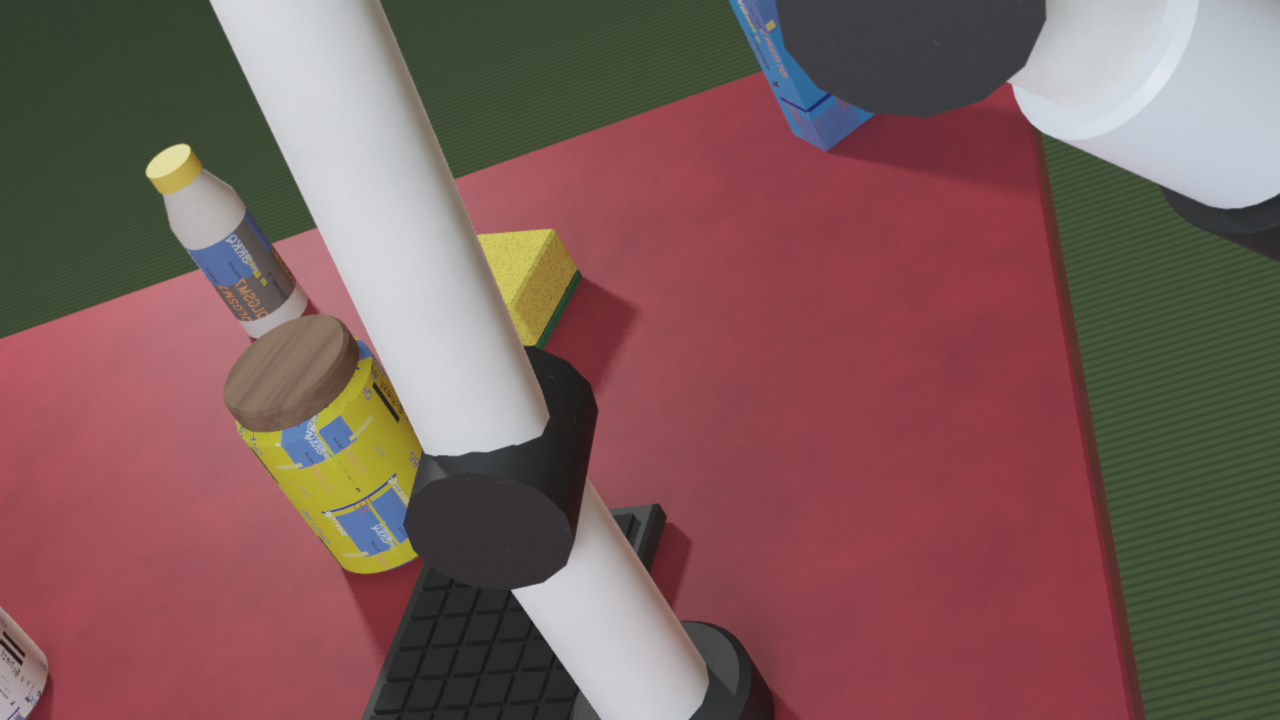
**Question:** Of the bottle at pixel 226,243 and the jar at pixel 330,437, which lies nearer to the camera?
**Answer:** the jar

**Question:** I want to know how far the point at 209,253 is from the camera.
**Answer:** 1.324 m

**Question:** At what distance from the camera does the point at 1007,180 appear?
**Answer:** 1.166 m

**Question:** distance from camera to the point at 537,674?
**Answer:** 1.020 m

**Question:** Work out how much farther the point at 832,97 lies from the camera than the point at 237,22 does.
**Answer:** 0.535 m

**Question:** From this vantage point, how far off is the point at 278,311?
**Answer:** 1.357 m

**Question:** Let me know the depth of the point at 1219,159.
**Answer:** 0.611 m

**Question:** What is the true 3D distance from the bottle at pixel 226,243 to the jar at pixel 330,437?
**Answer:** 0.277 m

